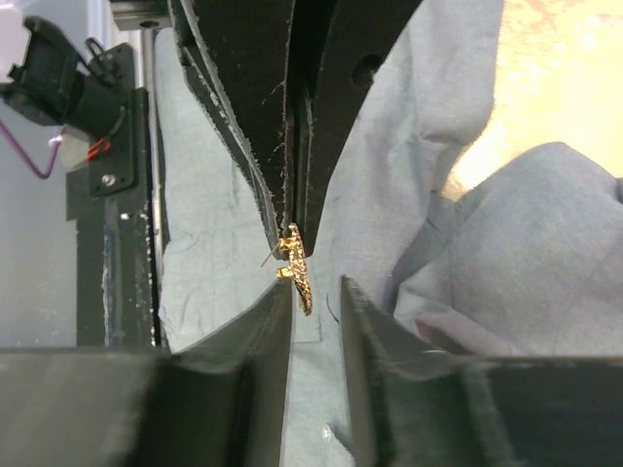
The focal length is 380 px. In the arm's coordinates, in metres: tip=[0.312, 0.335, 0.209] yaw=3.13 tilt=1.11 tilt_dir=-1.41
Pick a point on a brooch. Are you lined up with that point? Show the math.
Brooch: at (297, 270)
Where the gripper would land if it went straight down: (392, 303)
Gap right in the image ≈ -0.002 m
Gap up in the image ≈ 0.004 m
Image right, in the arm's axes = (cos(yaw), sin(yaw)) = (cos(3.13), sin(3.13)) = (-1.000, 0.012)
Image up, in the arm's axes = (-sin(yaw), cos(yaw)) = (-0.012, -1.000)
Move = gap right × image right + gap up × image up = -0.002 × (-1.000, 0.012) + 0.004 × (-0.012, -1.000) = (0.002, -0.004) m
Goal = tip + move = (0.312, 0.335) + (0.002, -0.004) = (0.314, 0.331) m
Length of the move = √(0.002² + (-0.004)²) = 0.004 m
Lined up (within 0.02 m)? 0.004 < 0.02, so yes
